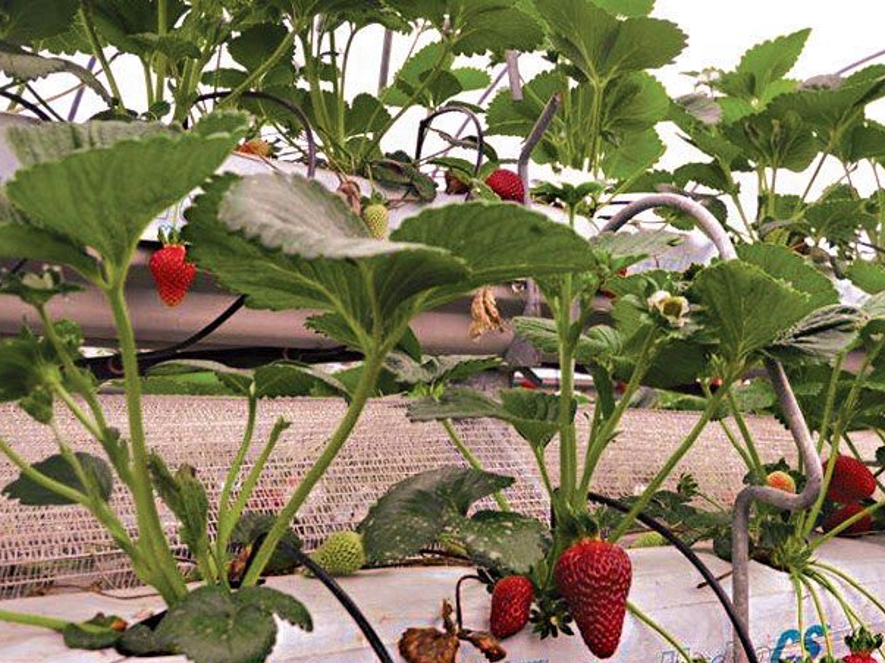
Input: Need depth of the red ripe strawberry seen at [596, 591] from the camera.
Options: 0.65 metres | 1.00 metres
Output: 0.65 metres
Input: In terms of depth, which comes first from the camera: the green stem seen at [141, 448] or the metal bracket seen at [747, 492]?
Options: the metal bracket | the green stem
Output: the green stem
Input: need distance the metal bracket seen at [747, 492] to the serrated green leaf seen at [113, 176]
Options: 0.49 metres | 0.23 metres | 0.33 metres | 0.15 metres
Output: 0.33 metres
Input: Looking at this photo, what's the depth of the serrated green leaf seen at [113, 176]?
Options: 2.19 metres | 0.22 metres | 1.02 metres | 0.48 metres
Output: 0.48 metres
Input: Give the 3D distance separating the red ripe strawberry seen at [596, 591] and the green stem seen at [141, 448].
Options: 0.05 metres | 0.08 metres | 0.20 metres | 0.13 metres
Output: 0.20 metres
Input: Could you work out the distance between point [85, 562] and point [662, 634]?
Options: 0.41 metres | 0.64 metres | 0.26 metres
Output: 0.26 metres
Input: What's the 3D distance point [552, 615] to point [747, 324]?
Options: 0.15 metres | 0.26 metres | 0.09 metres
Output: 0.15 metres
